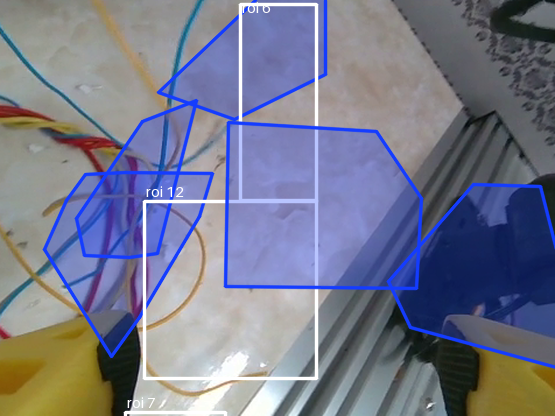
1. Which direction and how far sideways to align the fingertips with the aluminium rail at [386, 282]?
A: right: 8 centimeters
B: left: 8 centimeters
A
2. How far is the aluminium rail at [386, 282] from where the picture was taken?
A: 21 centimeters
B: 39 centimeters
B
